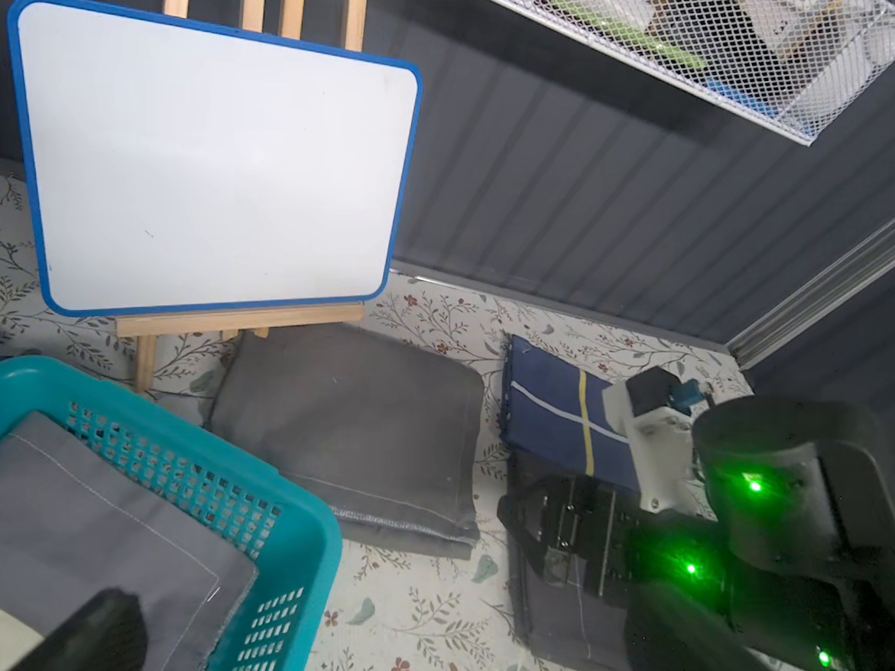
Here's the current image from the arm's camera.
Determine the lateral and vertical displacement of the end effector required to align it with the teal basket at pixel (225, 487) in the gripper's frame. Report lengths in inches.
4.4in to the left, then 7.2in down
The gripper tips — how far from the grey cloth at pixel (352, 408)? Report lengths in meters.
0.399m
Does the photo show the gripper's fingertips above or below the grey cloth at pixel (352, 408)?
below
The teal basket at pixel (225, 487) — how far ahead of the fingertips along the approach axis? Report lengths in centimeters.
22.1cm
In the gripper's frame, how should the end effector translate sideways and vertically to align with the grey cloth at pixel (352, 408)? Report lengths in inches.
1.0in to the left, then 8.1in down
